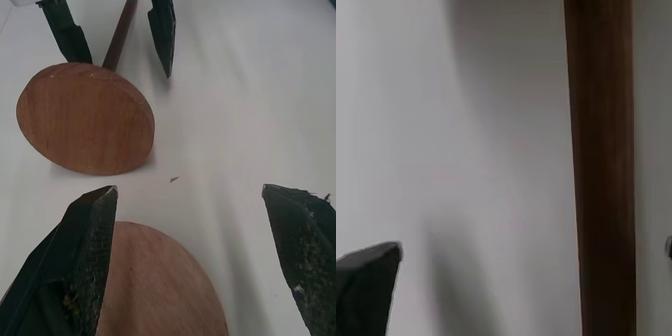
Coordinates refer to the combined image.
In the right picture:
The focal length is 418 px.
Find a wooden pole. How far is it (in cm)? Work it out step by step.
Location: (600, 216)
Edges: (577, 216), (634, 213)
Apparent size = sqrt((634 - 577)^2 + (216 - 213)^2) = 57 px
Physical size ≈ 1.2 cm
Distance = focal length * physical size / apparent size = 418 * 1.2 / 57 = 8.8 cm
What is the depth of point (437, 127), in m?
0.118
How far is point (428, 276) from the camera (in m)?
0.121
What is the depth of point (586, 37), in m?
0.080
